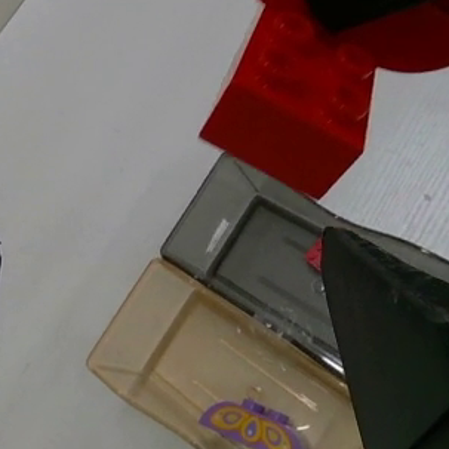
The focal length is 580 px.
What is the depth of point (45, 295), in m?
0.461
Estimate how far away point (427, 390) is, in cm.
8.7
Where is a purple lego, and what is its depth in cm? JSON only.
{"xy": [264, 428], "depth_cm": 32.4}
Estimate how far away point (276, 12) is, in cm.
13.4
